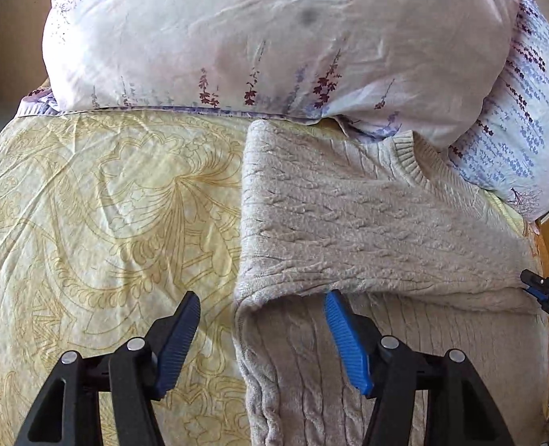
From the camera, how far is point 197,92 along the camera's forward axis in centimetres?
18.2

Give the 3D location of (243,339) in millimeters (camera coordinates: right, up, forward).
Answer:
(-15, -56, 109)

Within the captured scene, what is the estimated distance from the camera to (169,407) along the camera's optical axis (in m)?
0.088

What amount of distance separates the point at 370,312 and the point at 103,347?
0.158 meters

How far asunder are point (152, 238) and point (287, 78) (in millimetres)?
159

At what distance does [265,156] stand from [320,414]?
0.167 m

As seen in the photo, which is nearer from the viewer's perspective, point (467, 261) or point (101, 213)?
point (101, 213)

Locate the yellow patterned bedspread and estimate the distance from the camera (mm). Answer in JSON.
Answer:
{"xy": [86, 222], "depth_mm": 131}

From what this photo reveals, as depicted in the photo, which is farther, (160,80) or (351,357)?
(160,80)

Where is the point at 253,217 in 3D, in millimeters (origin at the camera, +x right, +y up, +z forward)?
(-12, 3, 140)

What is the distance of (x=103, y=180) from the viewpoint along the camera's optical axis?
0.152m

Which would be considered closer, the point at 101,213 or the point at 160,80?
the point at 101,213

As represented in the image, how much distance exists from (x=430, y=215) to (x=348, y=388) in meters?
0.160

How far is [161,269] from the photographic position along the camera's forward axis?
128 mm

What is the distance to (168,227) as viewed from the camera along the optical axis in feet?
0.470

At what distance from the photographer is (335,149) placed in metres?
0.224

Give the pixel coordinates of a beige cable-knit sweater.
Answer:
[366, 230]

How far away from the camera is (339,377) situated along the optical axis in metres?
0.111

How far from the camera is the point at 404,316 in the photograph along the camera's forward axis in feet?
0.473
